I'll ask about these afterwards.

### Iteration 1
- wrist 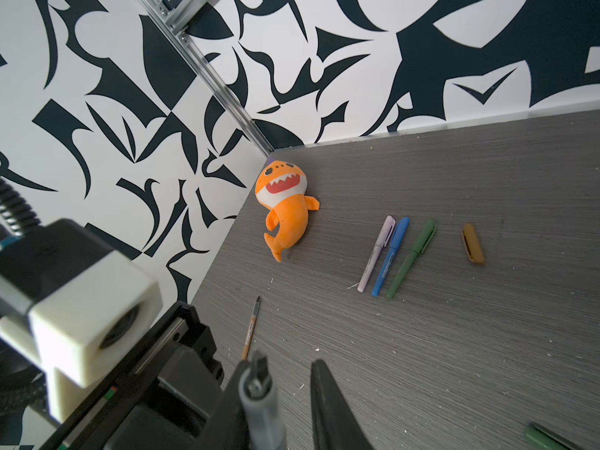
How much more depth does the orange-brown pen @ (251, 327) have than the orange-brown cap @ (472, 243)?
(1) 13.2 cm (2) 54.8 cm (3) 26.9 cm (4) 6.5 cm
(1)
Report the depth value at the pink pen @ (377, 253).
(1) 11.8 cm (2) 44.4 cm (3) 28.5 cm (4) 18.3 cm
(2)
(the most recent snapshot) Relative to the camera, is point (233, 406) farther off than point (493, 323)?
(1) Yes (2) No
(2)

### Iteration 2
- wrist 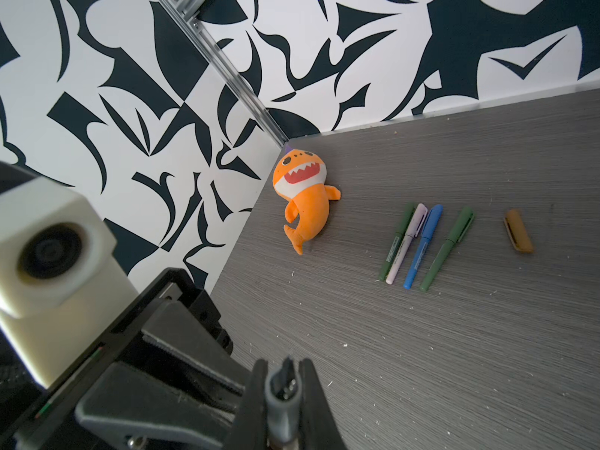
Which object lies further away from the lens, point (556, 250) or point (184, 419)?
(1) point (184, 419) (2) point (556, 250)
(2)
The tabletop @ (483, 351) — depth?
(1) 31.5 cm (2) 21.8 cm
(1)

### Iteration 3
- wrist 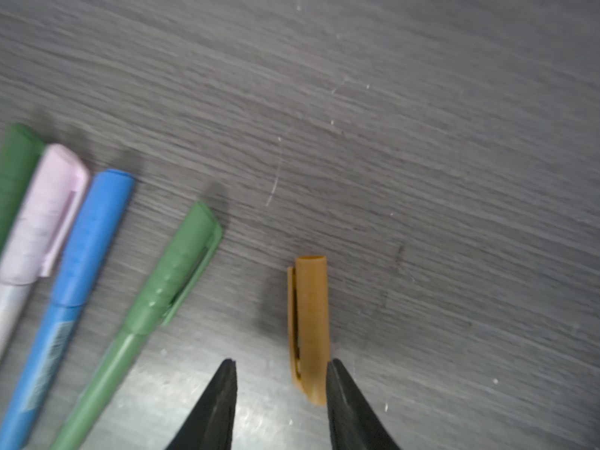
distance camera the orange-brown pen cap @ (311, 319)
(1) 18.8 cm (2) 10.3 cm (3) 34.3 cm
(2)
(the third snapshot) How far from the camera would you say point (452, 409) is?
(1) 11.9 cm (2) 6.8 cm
(1)
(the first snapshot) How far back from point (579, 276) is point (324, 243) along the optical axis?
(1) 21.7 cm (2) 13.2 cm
(1)
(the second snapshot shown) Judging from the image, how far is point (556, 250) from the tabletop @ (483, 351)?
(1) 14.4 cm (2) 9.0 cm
(1)
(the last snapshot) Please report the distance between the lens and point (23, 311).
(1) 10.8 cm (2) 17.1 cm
(1)
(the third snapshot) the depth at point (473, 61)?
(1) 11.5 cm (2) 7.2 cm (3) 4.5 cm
(1)
